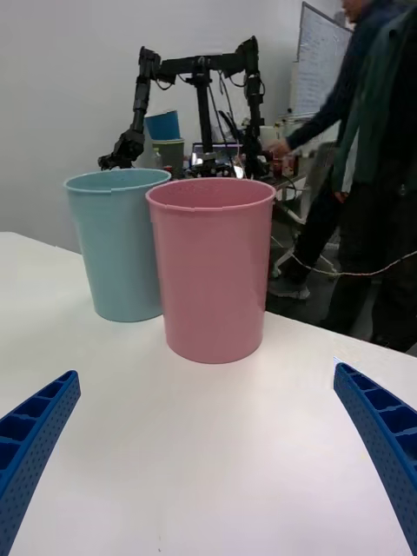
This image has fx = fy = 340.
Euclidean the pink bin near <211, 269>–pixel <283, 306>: 1.85 m
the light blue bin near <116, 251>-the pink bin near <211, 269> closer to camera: The pink bin
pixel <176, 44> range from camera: 2.12 m
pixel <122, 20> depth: 1.77 m
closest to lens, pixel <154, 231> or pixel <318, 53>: Pixel <154, 231>
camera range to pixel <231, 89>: 2.60 m
